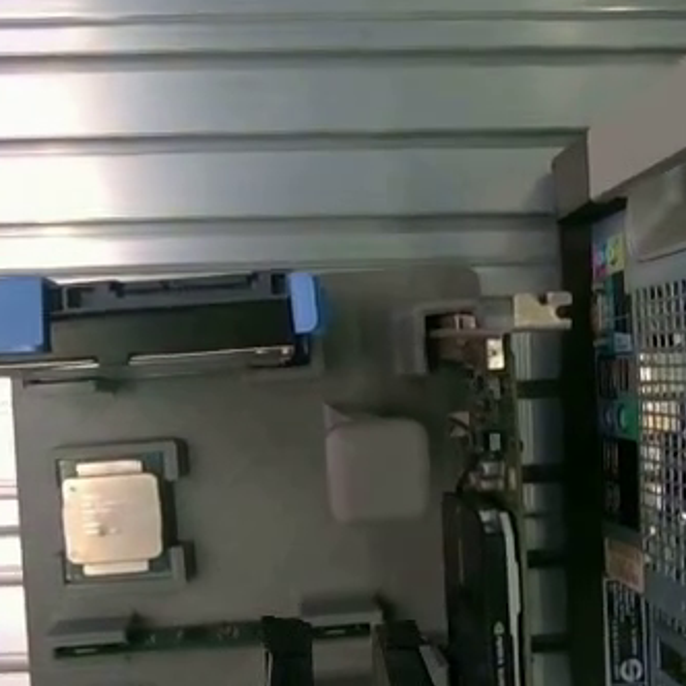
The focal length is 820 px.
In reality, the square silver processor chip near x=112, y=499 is 4.3 cm wide.
